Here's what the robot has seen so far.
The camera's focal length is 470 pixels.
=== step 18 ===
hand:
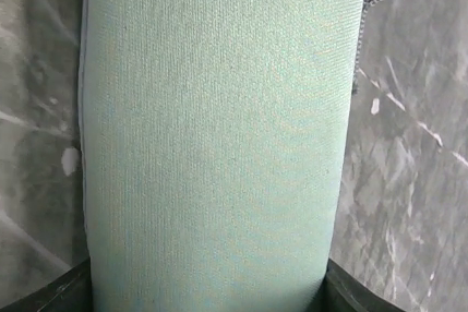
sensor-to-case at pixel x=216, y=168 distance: 0.104 m.
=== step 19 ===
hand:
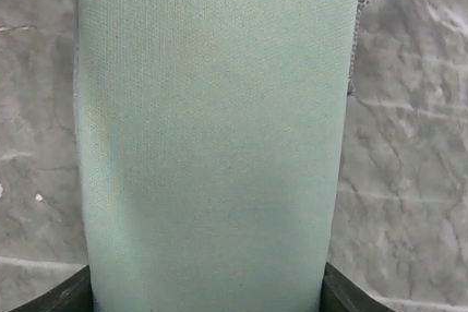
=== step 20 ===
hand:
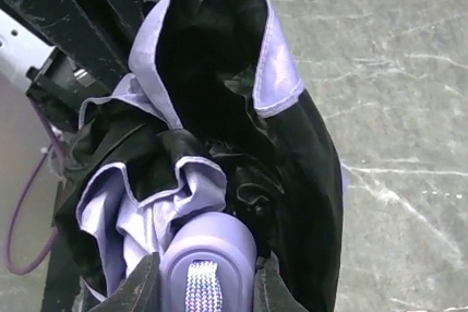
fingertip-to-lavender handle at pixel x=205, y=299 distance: 0.027 m.
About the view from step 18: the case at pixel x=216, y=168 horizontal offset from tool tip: 0.003 m to the right.
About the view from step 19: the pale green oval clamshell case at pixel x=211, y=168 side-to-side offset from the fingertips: 0.002 m to the right.
